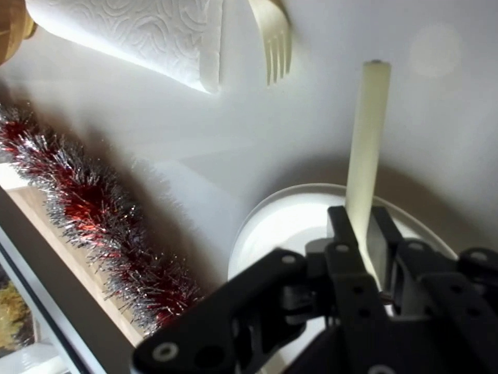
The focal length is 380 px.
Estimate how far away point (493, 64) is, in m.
0.184
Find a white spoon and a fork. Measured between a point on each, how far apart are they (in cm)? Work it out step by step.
White spoon: pixel (370, 125), depth ≈ 14.9 cm
Fork: pixel (275, 39), depth ≈ 25.1 cm
Offset in the image plane ≈ 8.4 cm
Depth offset = 25.1 - 14.9 = 10.2 cm
Distance = √(offset in the image plane² + depth offset²) = √(8.4² + 10.2²) = 13.2 cm
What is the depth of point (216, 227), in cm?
36.3
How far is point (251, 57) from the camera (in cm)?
28.4
